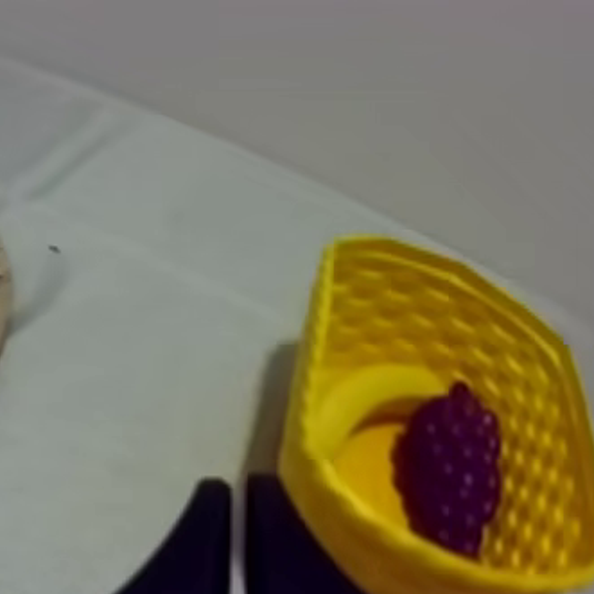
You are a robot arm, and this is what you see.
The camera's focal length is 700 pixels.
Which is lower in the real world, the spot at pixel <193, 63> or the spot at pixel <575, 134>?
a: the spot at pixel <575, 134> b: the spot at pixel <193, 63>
b
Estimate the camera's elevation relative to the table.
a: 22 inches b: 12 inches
b
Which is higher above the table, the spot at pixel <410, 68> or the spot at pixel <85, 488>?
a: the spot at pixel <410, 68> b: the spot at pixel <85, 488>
a
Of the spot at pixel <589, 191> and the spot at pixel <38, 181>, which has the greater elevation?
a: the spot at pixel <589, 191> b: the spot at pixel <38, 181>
a
